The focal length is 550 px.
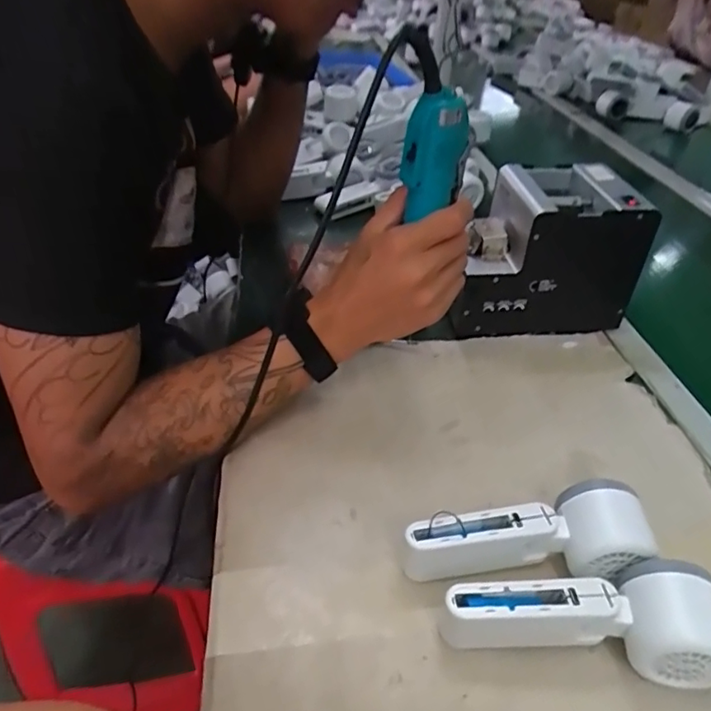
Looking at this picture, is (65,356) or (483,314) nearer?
(65,356)

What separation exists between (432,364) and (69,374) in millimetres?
324

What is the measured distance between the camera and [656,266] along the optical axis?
1378mm

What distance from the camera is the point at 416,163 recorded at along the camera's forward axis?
0.403m

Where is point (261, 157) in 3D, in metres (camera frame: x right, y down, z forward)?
(-0.117, -0.245, 0.685)

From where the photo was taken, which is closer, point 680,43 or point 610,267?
point 610,267

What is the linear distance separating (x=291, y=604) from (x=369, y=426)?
165mm

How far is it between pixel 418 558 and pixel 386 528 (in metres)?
0.046

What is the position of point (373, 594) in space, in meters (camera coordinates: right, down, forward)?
(0.012, 0.159, 0.369)

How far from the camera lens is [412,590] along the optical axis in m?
0.373

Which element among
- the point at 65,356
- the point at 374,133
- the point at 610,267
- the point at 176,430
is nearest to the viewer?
the point at 65,356

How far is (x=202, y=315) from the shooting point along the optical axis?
30.57 inches

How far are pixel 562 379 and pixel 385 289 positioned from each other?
0.218 metres

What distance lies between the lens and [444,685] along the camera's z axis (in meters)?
0.329

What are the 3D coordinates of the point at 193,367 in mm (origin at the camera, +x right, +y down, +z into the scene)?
(-130, 10, 445)

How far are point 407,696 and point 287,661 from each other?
7.3 cm

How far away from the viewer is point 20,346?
37.7 centimetres

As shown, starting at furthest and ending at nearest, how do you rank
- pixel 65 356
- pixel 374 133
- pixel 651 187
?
pixel 651 187, pixel 374 133, pixel 65 356

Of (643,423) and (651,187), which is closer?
(643,423)

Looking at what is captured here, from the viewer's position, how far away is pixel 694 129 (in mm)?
1139

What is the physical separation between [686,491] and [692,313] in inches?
41.34

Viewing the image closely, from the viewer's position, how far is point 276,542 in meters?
0.393

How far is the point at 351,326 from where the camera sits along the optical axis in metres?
0.461
